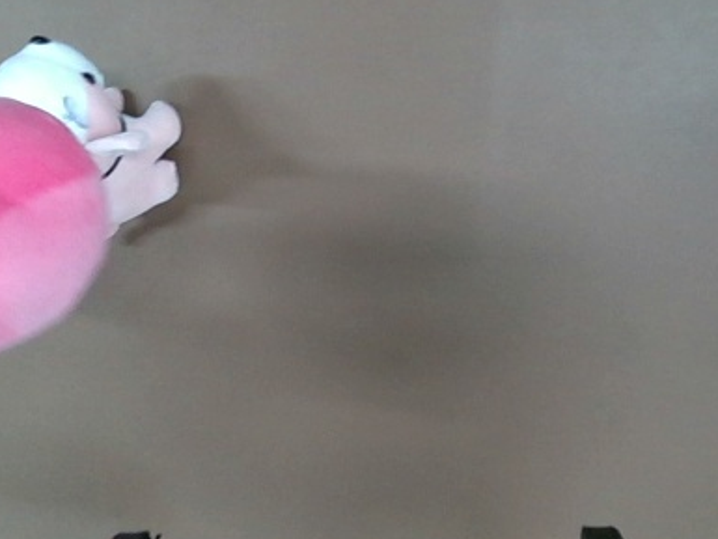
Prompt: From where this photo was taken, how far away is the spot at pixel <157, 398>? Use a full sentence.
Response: In camera coordinates, the spot at pixel <157, 398> has a depth of 0.764 metres.

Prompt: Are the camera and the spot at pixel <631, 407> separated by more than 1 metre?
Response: No.

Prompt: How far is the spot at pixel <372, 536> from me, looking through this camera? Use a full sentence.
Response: The z-distance from the camera to the spot at pixel <372, 536> is 0.731 metres.

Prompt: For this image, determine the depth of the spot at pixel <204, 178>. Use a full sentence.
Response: The scene depth at the spot at pixel <204, 178> is 0.705 metres.

